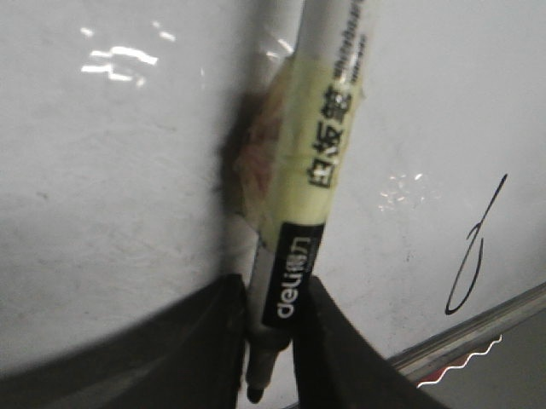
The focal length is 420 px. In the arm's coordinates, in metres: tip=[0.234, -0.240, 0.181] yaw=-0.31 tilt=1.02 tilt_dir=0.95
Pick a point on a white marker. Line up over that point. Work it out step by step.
White marker: at (320, 170)
Going straight down, the gripper lands at: (272, 307)
Offset right in the picture: about -0.015 m, ignoring height (the point only appears right of the landing spot because of the viewpoint)
Offset up in the picture: about 0.013 m
Picture right, in the arm's axes = (cos(yaw), sin(yaw)) = (cos(-0.31), sin(-0.31)) = (0.952, -0.305)
Picture up, in the arm's axes = (-sin(yaw), cos(yaw)) = (0.305, 0.952)
Move = offset right * picture right + offset up * picture up = -0.015 * (0.952, -0.305) + 0.013 * (0.305, 0.952) = (-0.010, 0.017) m
Target = tip + move = (0.234, -0.240) + (-0.010, 0.017) = (0.224, -0.223) m
Length of the move = sqrt((-0.010)^2 + 0.017^2) = 0.01972 m
Lined up before moving (within 0.02 m)? 0.01972 < 0.02, so yes
